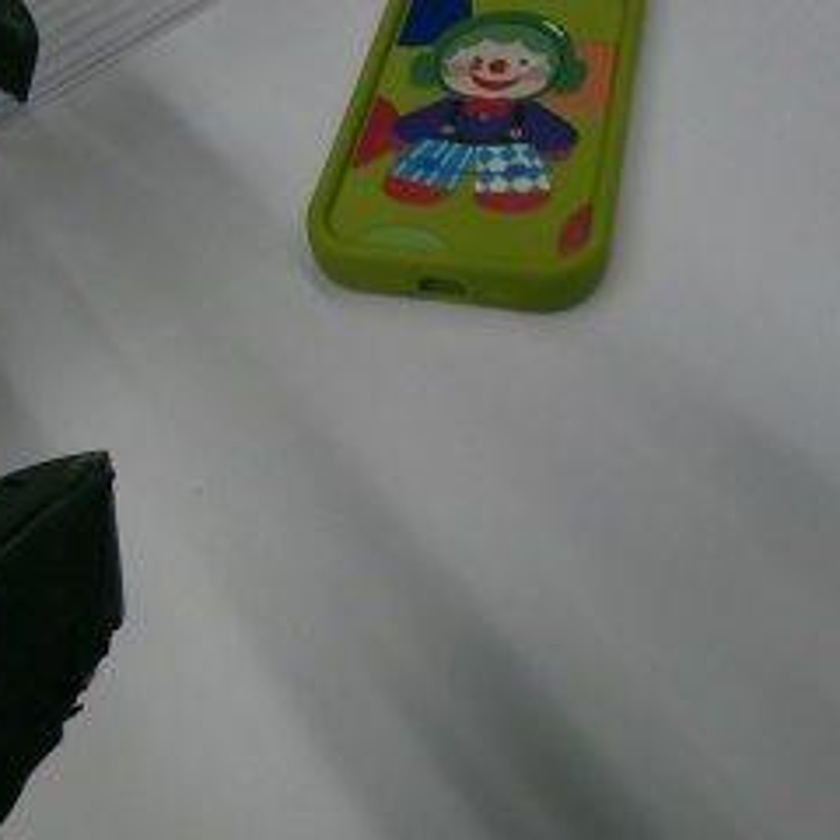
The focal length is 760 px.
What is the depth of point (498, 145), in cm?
19.7
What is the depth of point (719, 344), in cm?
17.4
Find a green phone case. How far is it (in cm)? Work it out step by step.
Location: (467, 197)
Edge pixels: (343, 123), (620, 162)
Size in the image = sqrt((620 - 343)^2 + (162 - 123)^2) = 280 px
True size: about 7.4 cm
Depth = focal length * true size / size in the image = 760 * 7.4 / 280 = 20.1 cm
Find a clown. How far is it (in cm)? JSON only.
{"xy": [502, 61], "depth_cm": 21.1}
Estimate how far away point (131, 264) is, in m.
0.211
